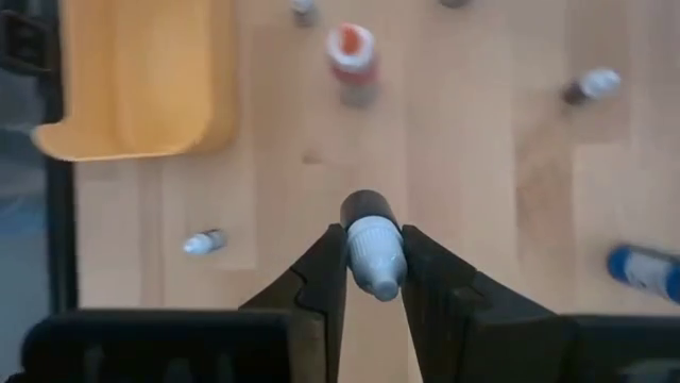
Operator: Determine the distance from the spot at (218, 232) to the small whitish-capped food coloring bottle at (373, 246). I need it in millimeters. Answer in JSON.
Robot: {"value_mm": 258}
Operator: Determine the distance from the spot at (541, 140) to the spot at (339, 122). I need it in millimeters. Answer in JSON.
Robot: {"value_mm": 176}
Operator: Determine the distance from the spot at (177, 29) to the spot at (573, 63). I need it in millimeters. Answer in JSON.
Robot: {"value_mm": 359}
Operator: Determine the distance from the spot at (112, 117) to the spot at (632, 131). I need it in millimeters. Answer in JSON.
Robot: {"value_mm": 456}
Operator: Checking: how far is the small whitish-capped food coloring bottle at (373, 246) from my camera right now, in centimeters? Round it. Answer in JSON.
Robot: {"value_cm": 9}
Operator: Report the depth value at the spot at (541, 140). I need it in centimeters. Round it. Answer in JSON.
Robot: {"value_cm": 30}
